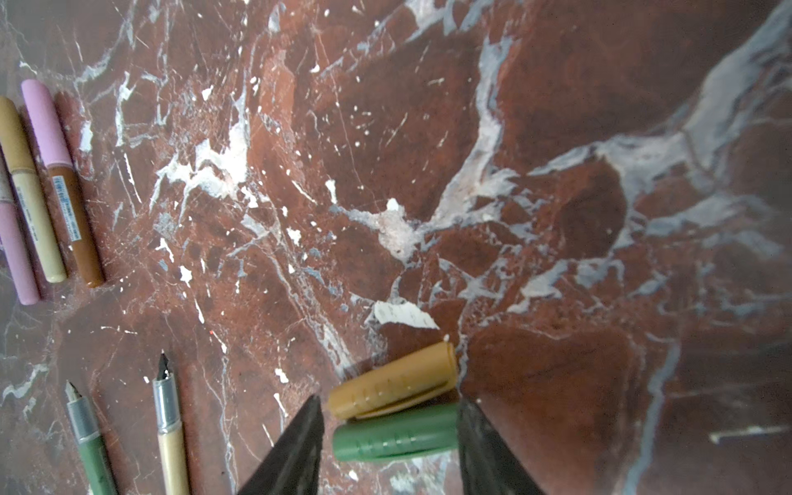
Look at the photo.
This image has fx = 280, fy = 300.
<question>Measured from the camera, is the green pen at (416, 432) closer or farther than the pink cap at (59, 150)?</question>
<answer>closer</answer>
<question>In the picture, would the green pen at (416, 432) be moved right or left to get to the tan pen at (166, 396)?</question>
<answer>left</answer>
<question>If the robot picked up the pink cap at (59, 150), would it need to carry it left or right to reach the green pen at (416, 432)?</question>
<answer>right</answer>
<question>What is the depth of the tan pen at (166, 396) relative to the green pen at (416, 432), as seen from the camera: closer or farther?</question>
<answer>farther</answer>
<question>Toward the pink cap at (59, 150), does the tan pen at (166, 396) need to move up or down in the image?</question>
<answer>up</answer>
<question>Vertically in the image, from the green pen at (416, 432) to the pink cap at (59, 150): up or down?</question>
<answer>up</answer>
